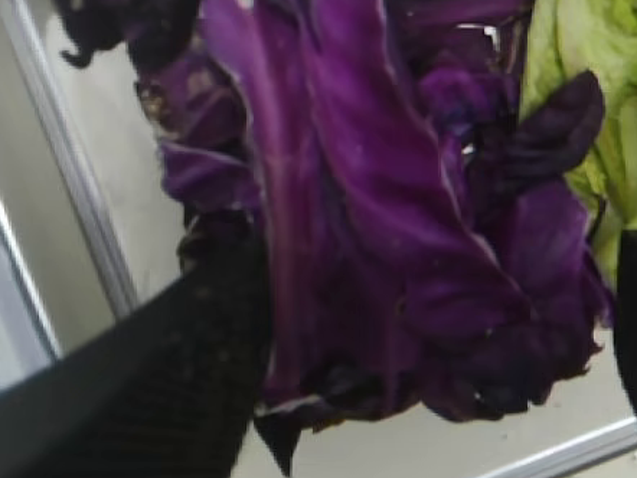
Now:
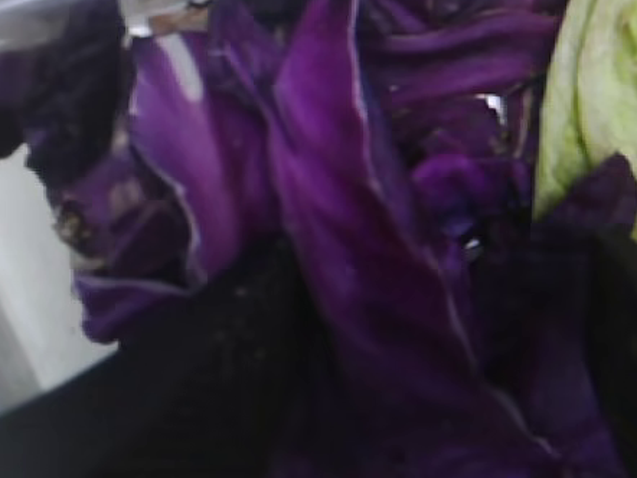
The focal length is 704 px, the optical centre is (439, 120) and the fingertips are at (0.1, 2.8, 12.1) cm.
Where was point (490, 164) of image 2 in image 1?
[486, 79]
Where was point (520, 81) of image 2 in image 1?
[512, 14]
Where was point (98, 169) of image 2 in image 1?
[178, 61]
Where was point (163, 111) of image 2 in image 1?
[224, 17]
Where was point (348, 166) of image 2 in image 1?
[366, 60]
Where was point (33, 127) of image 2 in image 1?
[134, 23]
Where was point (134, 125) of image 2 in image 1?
[203, 28]
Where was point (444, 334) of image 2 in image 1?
[436, 190]
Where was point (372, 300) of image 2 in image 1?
[378, 172]
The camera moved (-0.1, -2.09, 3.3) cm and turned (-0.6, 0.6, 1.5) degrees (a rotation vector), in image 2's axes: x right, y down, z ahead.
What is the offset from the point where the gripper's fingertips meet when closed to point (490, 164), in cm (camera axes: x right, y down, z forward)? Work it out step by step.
In image 1: (486, 79)
Lens distortion: small
Corrected for the turn = (486, 79) rotated by (0.6, -0.6, -1.5) degrees = (477, 71)
Disparity in y = 71 - 164 = -93 px
Pixels from centre = 71 - 120 = -49 px
Depth = (focal length * move down - pixels from centre * move ahead) / disparity = (704 * (-2.09) - (-49) * 3.3) / (-93) = (-1471.36 - (-161.7)) / (-93) = -1309.66 / (-93) = 14.1 cm
Right of the camera = (x - centre x) * depth / focal length = (490 - 439) * 14.1 / 704 = 1.0 cm
Down from the camera = (y - centre y) * depth / focal length = (164 - 120) * 14.1 / 704 = 0.9 cm
Offset = (right, down, depth) - fingertips = (1.0, 0.9, 14.1) - (0.1, 2.8, 12.1) = (0.9, -1.9, 2.0) cm
Would closing now pinch that exact spot? no
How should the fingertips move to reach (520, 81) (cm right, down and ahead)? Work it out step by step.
In image 1: (512, 14)
Lens distortion: small
Corrected for the turn = (512, 14) rotated by (0.6, -0.6, -1.5) degrees = (502, 5)
Disparity in y = 5 - 81 = -76 px
Pixels from centre = 5 - 120 = -115 px
Depth = (focal length * move down - pixels from centre * move ahead) / disparity = (704 * (-2.09) - (-115) * 3.3) / (-76) = (-1471.36 - (-379.5)) / (-76) = -1091.86 / (-76) = 14.4 cm
Right of the camera = (x - centre x) * depth / focal length = (520 - 439) * 14.4 / 704 = 1.7 cm
Down from the camera = (y - centre y) * depth / focal length = (81 - 120) * 14.4 / 704 = -0.8 cm
Offset = (right, down, depth) - fingertips = (1.7, -0.8, 14.4) - (0.1, 2.8, 12.1) = (1.6, -3.6, 2.3) cm
Would closing now pinch that exact spot? no
